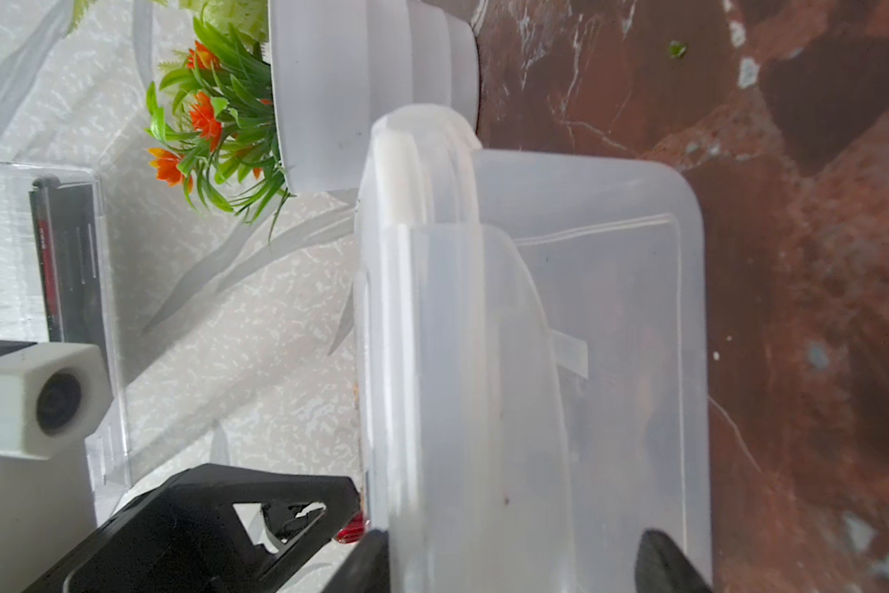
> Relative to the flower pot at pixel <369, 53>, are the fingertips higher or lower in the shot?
lower
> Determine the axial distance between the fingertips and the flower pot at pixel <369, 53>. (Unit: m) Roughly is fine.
0.22 metres
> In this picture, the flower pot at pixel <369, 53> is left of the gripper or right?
left
